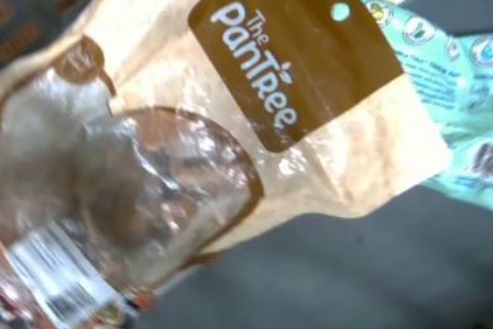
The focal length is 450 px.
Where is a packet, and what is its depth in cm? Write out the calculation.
Pixel: (488, 77)
Edge pixels: (453, 197), (479, 35)
Size in pixels = sqrt((479 - 453)^2 + (197 - 35)^2) = 164 px
True size: about 6.9 cm
Depth = focal length * true size / size in pixels = 450 * 6.9 / 164 = 18.9 cm
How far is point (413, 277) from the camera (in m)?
0.219
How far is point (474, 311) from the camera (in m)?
0.210
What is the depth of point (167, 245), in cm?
21.1
